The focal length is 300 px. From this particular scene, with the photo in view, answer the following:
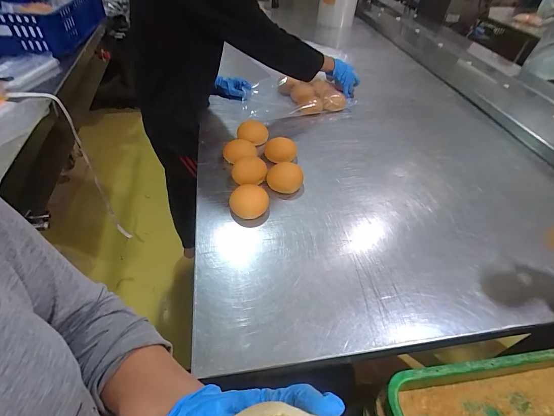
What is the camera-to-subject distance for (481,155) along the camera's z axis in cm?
90.2

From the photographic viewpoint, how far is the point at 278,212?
2.274 feet

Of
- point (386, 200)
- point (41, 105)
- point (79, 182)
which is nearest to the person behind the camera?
point (386, 200)

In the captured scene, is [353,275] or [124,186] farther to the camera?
[124,186]

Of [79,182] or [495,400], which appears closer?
[495,400]

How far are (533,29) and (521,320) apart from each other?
2115mm

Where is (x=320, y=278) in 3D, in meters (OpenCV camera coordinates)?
(0.084, 0.137, 0.577)

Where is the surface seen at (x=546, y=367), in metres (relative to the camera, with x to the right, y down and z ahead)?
(0.509, 0.301, 0.563)

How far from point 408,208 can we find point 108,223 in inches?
66.55

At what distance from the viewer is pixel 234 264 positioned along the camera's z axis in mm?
594

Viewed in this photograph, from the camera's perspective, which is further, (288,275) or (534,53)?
(534,53)

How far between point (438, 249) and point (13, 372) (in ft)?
2.254

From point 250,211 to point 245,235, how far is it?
5.7cm

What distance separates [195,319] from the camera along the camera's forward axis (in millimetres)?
503

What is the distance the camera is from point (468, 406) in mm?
517

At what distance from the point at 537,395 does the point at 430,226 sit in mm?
352

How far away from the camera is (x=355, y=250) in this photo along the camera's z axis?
625 millimetres

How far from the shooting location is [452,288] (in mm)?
576

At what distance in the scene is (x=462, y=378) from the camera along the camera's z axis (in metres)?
0.550

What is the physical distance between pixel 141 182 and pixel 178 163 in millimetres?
1064

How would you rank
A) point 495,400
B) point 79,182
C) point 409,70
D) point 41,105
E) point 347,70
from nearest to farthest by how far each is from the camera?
point 495,400, point 41,105, point 347,70, point 409,70, point 79,182

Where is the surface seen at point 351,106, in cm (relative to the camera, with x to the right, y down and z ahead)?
(26.2, -35.6, 105.0)

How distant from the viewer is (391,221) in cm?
68.6
